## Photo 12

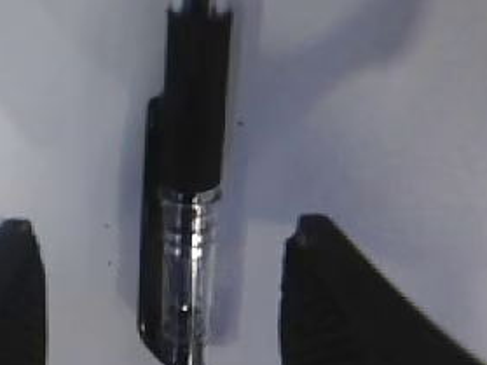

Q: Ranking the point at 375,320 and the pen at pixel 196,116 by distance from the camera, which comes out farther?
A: pen at pixel 196,116
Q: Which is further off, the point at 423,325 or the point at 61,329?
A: point at 61,329
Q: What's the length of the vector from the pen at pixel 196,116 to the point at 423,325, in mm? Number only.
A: 57
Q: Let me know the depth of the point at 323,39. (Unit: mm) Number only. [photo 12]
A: 140
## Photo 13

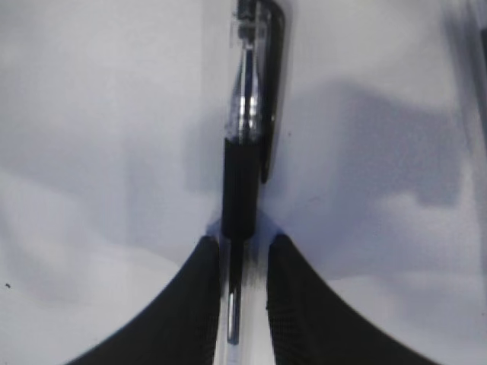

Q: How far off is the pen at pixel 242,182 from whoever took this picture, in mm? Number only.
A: 104
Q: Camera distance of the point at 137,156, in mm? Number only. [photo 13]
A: 113
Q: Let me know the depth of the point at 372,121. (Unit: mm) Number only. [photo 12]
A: 148
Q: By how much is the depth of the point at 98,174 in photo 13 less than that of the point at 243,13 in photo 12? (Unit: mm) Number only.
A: 21
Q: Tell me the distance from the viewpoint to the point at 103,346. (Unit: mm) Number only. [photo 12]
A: 168
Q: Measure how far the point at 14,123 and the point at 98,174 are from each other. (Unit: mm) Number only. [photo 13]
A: 29
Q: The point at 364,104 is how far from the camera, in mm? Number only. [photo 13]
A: 100
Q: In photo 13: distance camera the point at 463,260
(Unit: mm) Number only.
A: 115
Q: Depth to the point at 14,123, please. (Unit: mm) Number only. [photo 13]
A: 113
